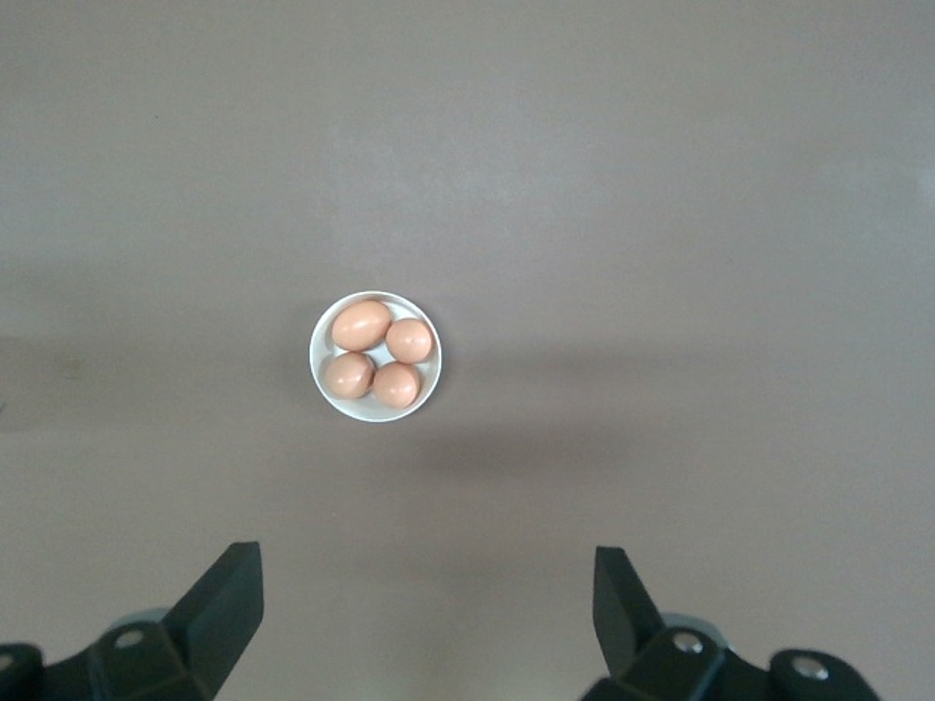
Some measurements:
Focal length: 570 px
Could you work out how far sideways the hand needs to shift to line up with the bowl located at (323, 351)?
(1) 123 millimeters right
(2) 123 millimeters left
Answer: (2) 123 millimeters left
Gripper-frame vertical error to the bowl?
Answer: 19 millimeters up
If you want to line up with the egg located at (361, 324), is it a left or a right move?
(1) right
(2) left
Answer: (2) left
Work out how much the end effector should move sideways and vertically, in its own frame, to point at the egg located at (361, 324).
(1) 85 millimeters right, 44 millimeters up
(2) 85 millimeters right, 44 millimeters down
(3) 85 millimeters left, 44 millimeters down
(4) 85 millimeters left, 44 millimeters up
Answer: (4) 85 millimeters left, 44 millimeters up
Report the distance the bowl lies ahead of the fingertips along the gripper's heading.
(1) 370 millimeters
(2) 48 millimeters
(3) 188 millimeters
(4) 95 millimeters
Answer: (1) 370 millimeters
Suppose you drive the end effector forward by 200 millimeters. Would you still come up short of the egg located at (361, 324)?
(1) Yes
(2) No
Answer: (1) Yes
